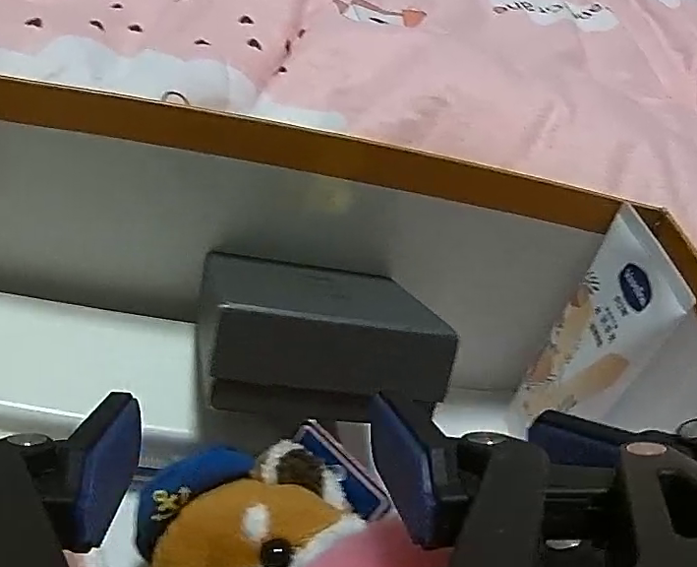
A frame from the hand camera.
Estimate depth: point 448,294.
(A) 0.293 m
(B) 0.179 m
(A) 0.293 m
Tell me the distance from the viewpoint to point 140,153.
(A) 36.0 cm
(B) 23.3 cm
(B) 23.3 cm
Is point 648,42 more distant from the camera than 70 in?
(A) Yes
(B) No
(B) No
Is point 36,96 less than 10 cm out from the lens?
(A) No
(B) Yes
(A) No
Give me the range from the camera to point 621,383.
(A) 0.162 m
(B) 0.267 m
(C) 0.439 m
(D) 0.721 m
(B) 0.267 m
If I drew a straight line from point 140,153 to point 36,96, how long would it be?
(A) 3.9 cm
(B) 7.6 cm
(A) 3.9 cm
